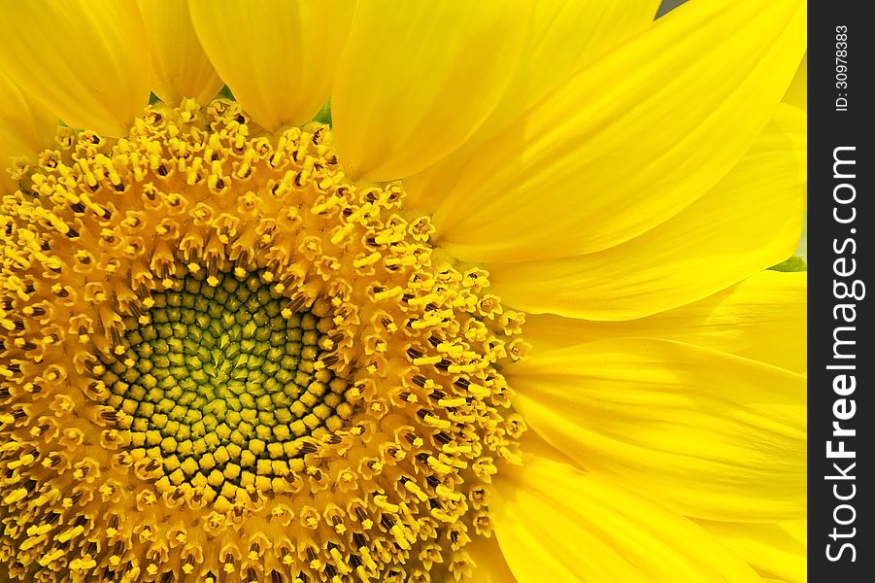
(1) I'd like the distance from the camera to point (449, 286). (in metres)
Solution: 0.217m
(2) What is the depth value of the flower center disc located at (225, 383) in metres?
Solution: 0.214m
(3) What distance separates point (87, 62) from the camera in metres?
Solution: 0.200m
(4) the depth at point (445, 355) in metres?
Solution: 0.216m
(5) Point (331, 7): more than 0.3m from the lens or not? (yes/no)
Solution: no
